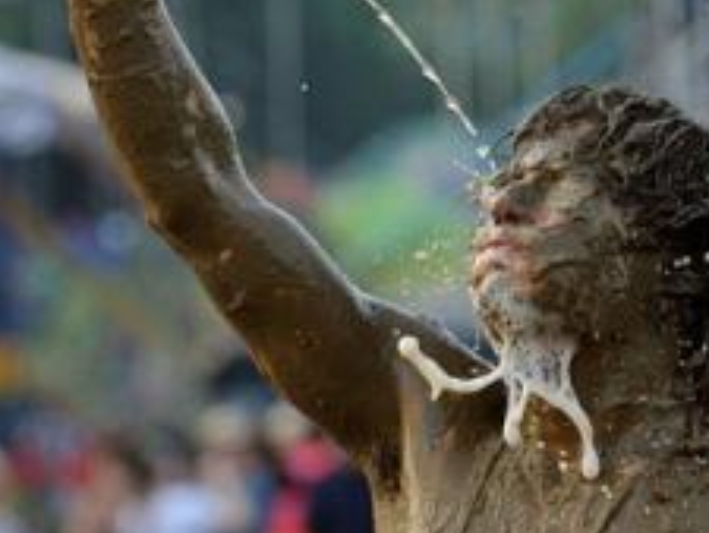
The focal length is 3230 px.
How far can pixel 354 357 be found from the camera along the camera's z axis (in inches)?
129

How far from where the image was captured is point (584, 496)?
3113 mm

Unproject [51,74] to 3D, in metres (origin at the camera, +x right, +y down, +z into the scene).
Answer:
(-2.60, -1.66, 27.96)

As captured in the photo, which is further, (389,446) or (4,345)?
(4,345)

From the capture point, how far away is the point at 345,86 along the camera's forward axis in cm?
5408

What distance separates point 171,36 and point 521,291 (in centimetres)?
44

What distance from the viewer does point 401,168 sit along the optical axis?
34.0m

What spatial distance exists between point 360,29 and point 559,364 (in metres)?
50.2

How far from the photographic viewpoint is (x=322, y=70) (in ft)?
168

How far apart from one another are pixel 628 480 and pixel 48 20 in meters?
42.7

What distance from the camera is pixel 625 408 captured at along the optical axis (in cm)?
316

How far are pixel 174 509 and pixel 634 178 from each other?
978cm

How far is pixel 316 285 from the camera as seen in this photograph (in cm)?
324

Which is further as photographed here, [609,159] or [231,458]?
[231,458]

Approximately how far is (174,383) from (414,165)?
722cm

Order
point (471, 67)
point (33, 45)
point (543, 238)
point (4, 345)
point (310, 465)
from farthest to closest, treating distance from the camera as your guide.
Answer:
point (33, 45) > point (471, 67) > point (4, 345) > point (310, 465) > point (543, 238)

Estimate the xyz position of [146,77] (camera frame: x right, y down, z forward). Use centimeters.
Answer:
(-20, -19, 318)

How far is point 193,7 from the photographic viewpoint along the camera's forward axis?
3924 cm

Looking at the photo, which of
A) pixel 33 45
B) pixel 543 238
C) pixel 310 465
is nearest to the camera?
pixel 543 238

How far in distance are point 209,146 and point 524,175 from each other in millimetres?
320

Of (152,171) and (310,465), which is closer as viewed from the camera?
(152,171)

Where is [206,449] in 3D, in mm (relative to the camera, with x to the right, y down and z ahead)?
(-679, 839, 14909)

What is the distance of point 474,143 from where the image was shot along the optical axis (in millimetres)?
3664
